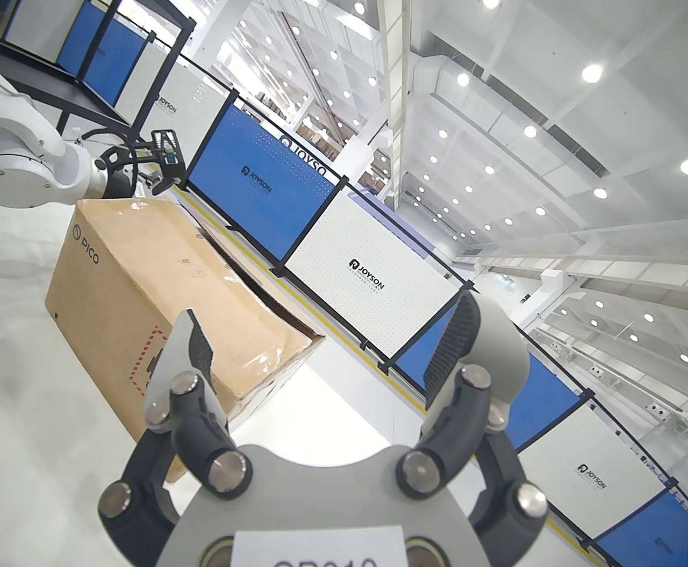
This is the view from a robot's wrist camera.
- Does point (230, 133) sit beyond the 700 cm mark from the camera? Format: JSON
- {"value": false}
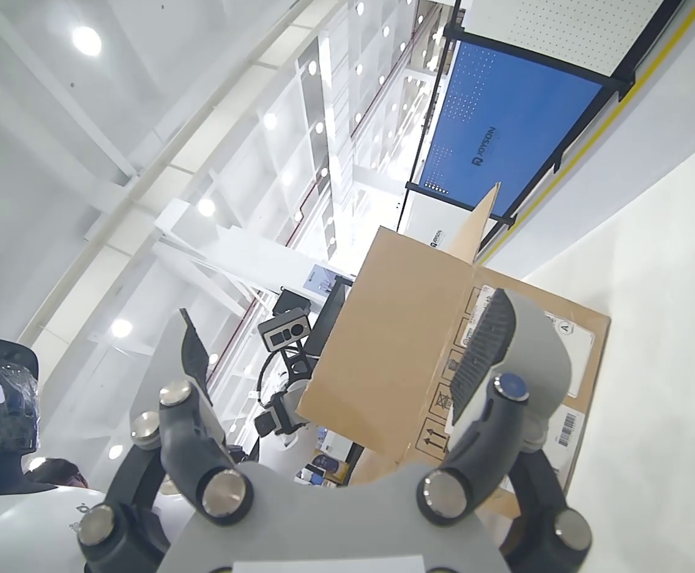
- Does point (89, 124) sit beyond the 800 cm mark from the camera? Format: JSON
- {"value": false}
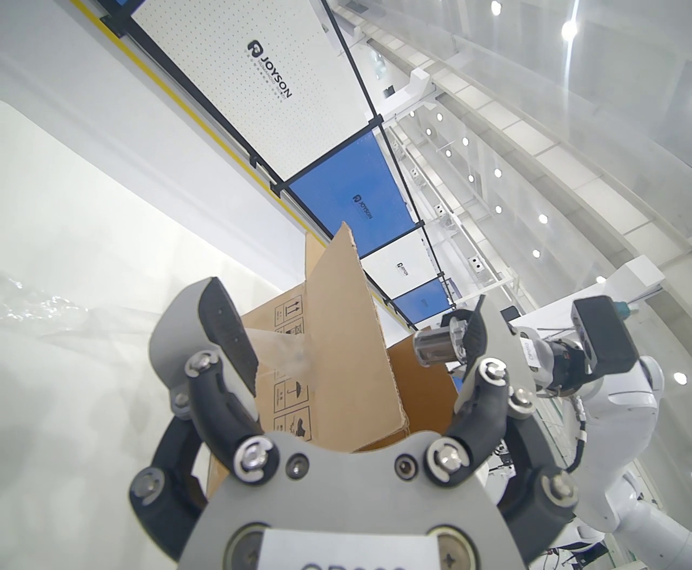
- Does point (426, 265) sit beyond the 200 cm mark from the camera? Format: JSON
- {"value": true}
